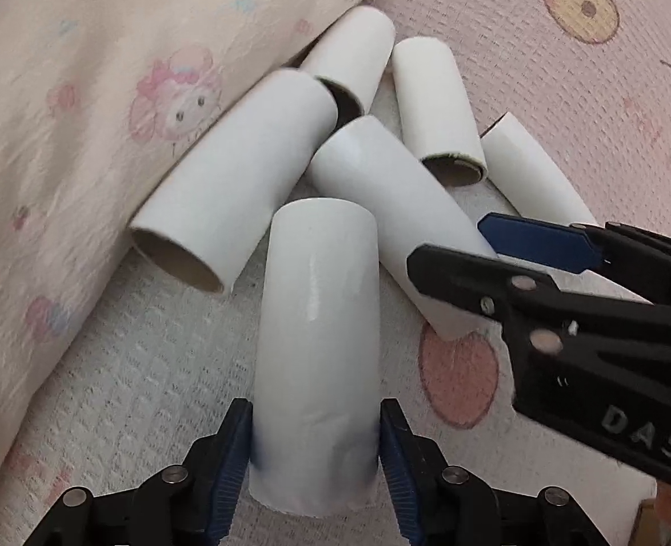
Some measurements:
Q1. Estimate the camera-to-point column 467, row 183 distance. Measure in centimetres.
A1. About 20 centimeters

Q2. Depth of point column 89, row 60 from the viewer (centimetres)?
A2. About 8 centimeters

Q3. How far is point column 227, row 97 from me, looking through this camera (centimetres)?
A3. About 14 centimeters

